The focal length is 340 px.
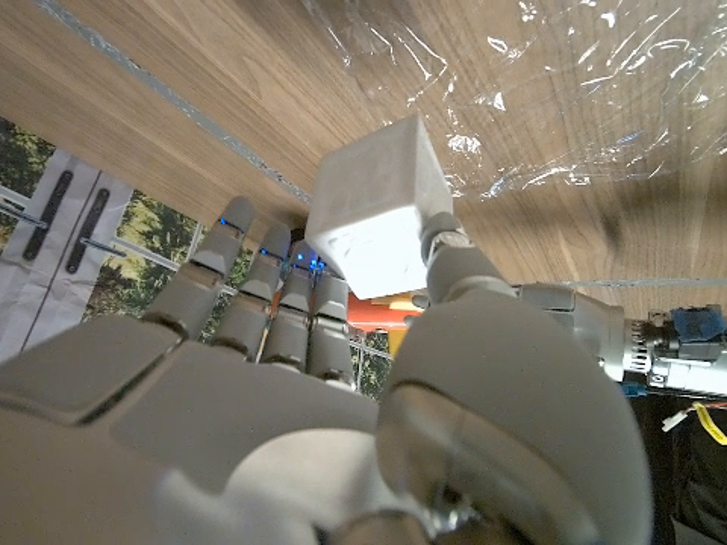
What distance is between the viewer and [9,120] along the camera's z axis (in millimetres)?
388

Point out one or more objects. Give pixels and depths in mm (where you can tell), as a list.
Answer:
- wrap (570,93): 242 mm
- package (374,205)

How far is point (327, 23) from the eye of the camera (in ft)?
0.729

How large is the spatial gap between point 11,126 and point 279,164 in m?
0.361

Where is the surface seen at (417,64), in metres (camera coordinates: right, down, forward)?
(0.035, -0.131, 0.239)

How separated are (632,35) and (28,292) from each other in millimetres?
623

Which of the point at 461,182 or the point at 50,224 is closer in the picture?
the point at 461,182

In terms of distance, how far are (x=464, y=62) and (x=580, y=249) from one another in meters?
0.289

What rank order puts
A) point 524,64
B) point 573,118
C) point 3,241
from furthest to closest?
point 3,241
point 573,118
point 524,64

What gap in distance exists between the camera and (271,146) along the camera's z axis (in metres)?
0.347

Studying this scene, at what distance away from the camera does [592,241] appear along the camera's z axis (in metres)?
0.404

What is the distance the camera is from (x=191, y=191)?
472mm

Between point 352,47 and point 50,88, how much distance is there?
0.327 metres

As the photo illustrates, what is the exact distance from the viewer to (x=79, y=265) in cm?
43.8

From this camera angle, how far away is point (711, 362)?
265 millimetres

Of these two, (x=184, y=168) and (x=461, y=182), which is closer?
(x=461, y=182)

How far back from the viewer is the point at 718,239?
14.22 inches

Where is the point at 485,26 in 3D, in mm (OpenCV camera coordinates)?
(71, -134, 211)
